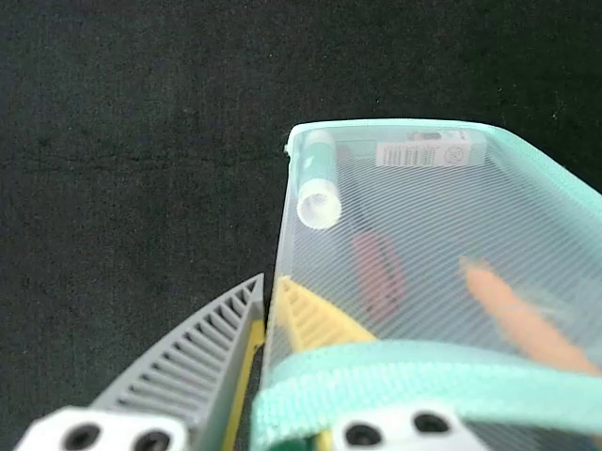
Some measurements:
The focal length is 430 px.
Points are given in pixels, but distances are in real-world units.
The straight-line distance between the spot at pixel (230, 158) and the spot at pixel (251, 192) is 22 mm.
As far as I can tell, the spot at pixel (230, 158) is 240 mm from the camera.
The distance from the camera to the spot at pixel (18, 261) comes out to 251 mm.
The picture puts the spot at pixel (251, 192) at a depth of 241 mm.
